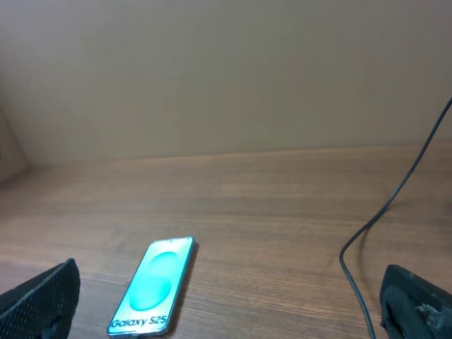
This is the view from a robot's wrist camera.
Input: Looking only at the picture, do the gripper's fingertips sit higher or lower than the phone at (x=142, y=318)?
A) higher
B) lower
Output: A
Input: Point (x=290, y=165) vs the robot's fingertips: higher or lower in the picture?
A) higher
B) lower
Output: A
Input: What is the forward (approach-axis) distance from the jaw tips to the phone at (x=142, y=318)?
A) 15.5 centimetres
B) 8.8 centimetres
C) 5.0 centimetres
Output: A
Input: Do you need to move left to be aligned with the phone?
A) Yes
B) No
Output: A
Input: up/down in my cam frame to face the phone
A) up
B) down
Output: B
